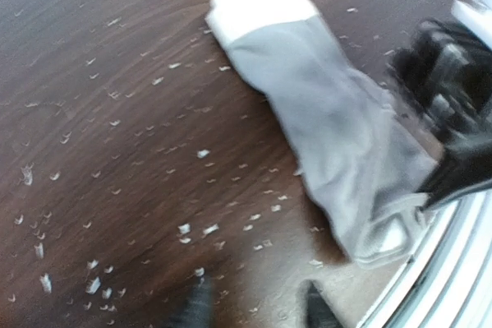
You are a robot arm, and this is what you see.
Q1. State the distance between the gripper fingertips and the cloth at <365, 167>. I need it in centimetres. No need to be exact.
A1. 11 cm.

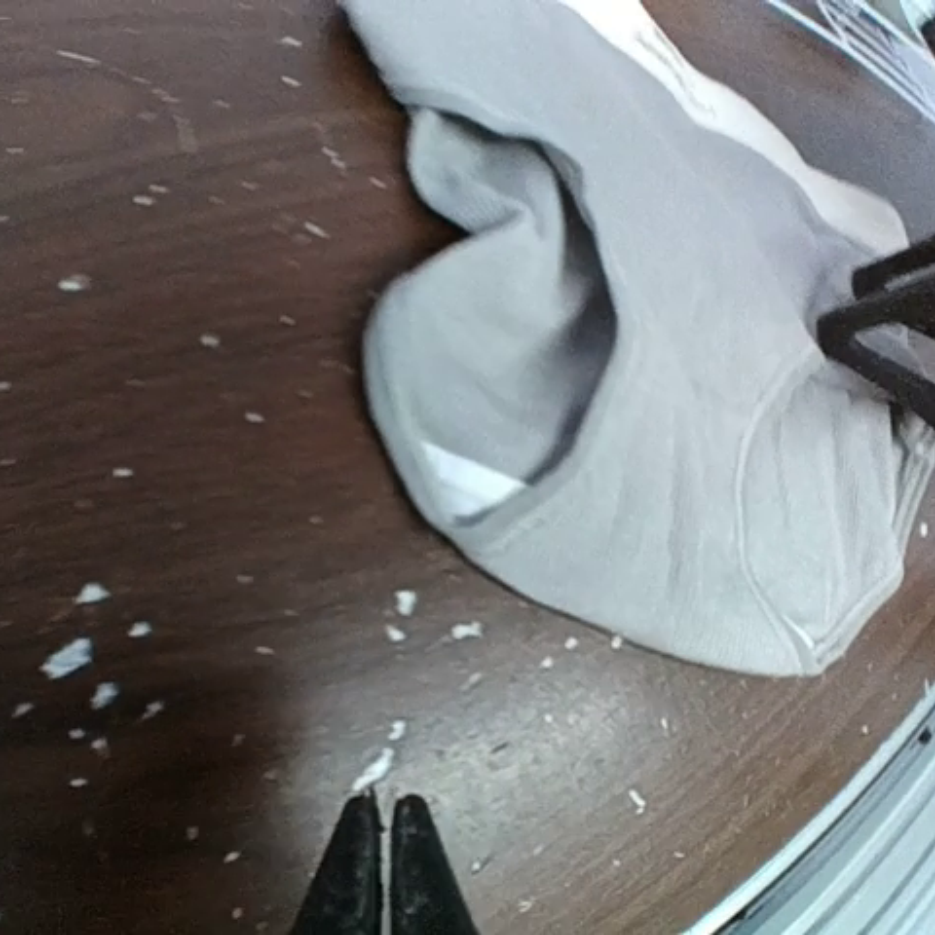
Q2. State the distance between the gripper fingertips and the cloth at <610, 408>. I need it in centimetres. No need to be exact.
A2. 11 cm.

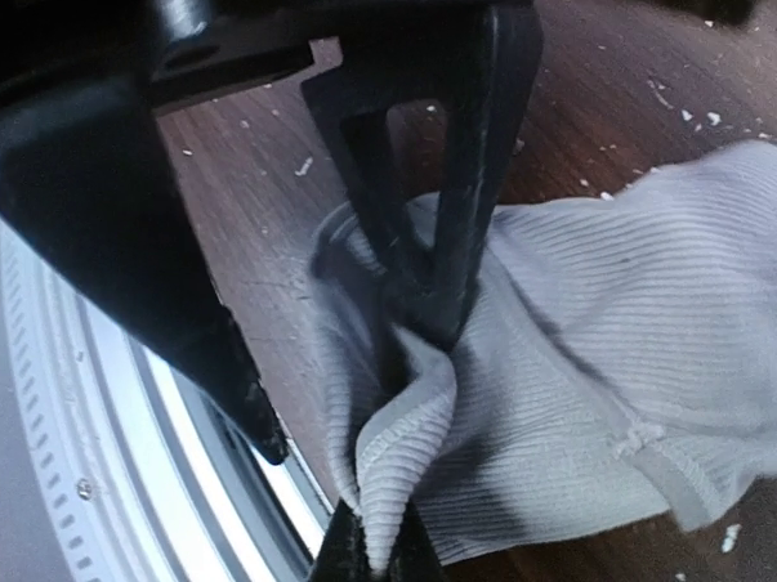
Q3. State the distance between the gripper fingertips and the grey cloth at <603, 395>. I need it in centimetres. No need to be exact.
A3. 6 cm.

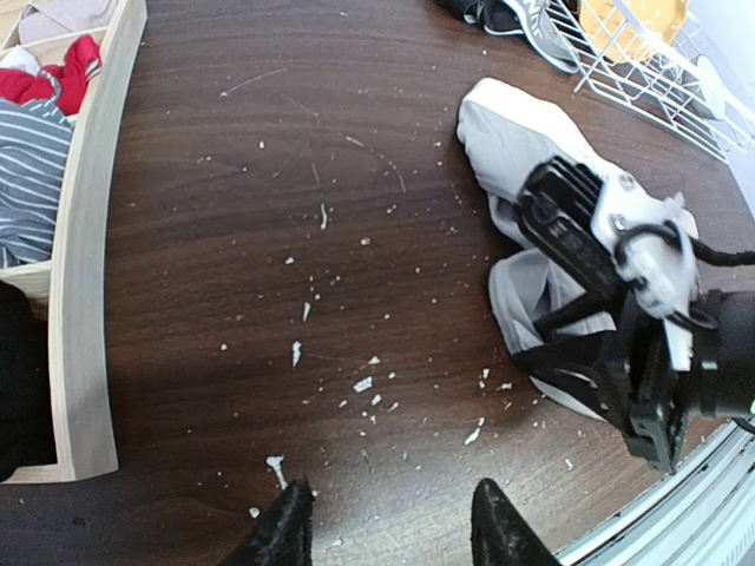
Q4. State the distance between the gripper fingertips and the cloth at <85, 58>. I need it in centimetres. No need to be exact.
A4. 25 cm.

